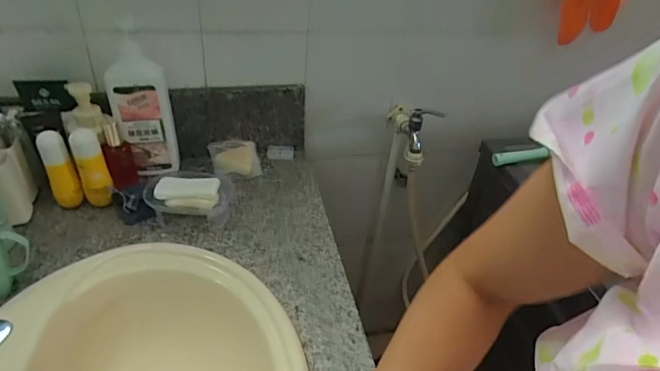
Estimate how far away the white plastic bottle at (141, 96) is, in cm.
84.3
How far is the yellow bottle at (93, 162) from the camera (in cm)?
78.8
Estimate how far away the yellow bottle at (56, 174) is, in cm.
78.8
